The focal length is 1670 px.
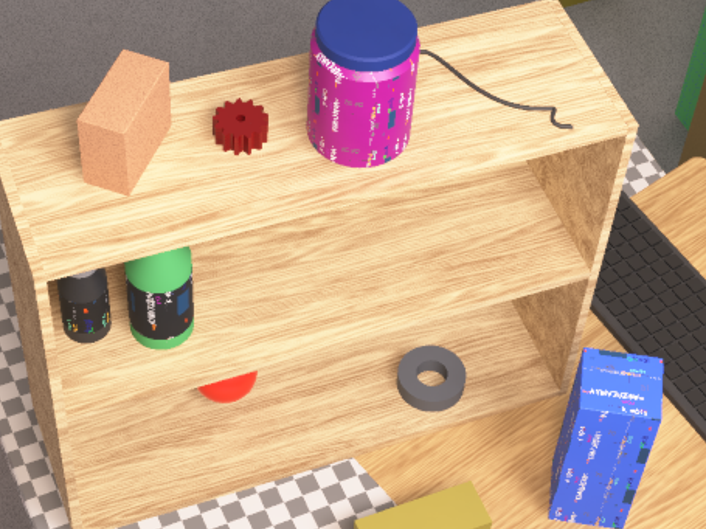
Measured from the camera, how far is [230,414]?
1.67 metres

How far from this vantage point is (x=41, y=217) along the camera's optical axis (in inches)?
51.37

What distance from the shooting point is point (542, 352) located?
1.73 m

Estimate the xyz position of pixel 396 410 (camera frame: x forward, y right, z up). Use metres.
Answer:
(1.683, 0.044, -0.147)

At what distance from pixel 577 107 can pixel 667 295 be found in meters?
0.43

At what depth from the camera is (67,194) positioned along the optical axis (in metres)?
1.32

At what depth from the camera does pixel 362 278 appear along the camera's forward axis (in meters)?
1.53

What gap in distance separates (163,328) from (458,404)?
1.227ft

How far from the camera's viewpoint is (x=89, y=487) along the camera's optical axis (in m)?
1.61

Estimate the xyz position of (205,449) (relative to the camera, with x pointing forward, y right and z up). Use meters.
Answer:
(1.643, -0.145, -0.181)

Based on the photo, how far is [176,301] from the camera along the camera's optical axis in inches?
56.15

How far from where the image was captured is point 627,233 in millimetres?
1834

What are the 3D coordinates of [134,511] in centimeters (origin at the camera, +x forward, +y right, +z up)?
(159.6, -20.8, -23.5)

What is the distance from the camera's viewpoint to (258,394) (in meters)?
1.69

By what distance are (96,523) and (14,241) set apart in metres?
0.35
